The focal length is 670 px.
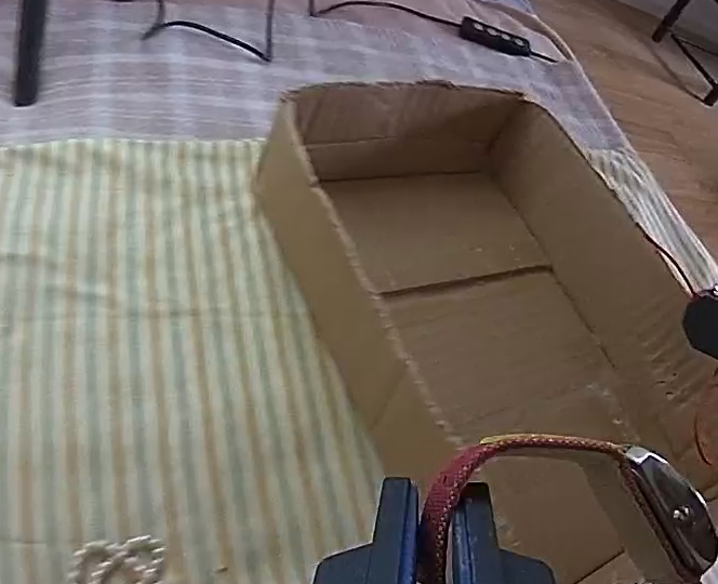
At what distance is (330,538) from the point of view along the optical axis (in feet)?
0.809

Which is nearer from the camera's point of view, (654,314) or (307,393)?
(307,393)

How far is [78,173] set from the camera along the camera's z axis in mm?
312

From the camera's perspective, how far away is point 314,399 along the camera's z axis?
281 mm

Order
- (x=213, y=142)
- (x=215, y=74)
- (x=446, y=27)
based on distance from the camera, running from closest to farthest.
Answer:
(x=213, y=142) → (x=215, y=74) → (x=446, y=27)

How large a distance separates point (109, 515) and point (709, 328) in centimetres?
21.5

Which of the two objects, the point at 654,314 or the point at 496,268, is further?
the point at 496,268

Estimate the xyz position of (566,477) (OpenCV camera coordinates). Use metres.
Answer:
(0.097, 0.088, 0.296)

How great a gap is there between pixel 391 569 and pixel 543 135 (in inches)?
13.22

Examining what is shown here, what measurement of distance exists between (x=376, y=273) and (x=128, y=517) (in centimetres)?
17.0

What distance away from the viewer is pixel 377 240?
0.347 metres

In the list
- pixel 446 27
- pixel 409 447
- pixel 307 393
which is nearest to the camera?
pixel 409 447

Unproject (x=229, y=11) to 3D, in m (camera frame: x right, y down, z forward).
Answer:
(-0.098, -0.206, 0.454)

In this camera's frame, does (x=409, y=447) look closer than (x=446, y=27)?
Yes

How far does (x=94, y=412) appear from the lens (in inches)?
9.67

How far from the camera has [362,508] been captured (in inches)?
10.19

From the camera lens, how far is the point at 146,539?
0.222 m

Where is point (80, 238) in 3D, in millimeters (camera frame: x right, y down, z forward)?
(-130, -26, 291)

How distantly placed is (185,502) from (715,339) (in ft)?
0.634

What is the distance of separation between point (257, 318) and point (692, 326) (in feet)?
0.605

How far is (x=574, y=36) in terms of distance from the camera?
1562 millimetres

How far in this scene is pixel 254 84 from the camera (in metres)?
0.411

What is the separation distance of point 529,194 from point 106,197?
0.242 metres
